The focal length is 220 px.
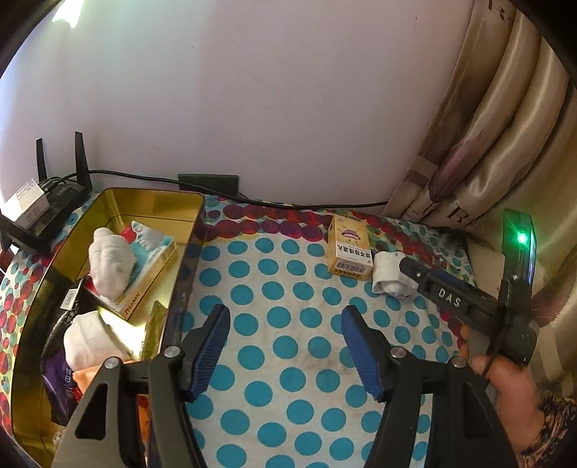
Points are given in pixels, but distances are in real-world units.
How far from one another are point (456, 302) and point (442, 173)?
0.28m

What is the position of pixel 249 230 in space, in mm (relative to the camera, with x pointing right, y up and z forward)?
(-47, 25, 290)

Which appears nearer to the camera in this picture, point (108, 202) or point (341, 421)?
point (341, 421)

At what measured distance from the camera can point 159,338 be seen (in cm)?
13.7

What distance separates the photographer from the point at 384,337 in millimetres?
85

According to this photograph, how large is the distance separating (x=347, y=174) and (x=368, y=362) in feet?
1.04

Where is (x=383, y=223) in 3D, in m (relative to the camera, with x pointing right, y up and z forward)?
(0.178, 0.046, 0.368)

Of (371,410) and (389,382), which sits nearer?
(389,382)

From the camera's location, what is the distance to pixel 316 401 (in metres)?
0.16

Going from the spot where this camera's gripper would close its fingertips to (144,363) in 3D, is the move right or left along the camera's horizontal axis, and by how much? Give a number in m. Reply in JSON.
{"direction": "left", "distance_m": 0.056}

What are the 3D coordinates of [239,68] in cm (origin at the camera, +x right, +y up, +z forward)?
(-5.7, 22.8, 20.6)

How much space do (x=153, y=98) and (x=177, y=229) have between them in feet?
0.64

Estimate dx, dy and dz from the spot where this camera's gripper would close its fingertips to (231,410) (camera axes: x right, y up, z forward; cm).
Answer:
(-4.4, -10.0, 1.3)

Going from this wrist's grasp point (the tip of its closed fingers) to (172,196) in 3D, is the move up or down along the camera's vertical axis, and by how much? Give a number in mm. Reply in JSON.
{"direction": "up", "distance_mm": 97}

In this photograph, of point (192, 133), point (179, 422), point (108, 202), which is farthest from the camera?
point (192, 133)

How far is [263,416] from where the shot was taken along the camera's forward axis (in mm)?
145

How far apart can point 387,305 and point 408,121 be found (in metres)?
0.28

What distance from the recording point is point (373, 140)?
0.961 feet

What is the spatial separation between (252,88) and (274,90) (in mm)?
29

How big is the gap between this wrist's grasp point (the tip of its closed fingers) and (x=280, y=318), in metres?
0.09

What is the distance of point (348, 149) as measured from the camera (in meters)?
0.30

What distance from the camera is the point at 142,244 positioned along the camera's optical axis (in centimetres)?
20.4

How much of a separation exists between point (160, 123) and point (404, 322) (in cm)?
42.4

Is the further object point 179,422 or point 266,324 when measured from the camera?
point 266,324

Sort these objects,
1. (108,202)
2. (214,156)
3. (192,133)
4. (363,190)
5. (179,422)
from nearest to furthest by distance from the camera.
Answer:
(179,422) < (108,202) < (192,133) < (214,156) < (363,190)

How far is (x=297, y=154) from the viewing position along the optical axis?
308 mm

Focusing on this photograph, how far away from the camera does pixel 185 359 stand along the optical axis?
2.74 inches
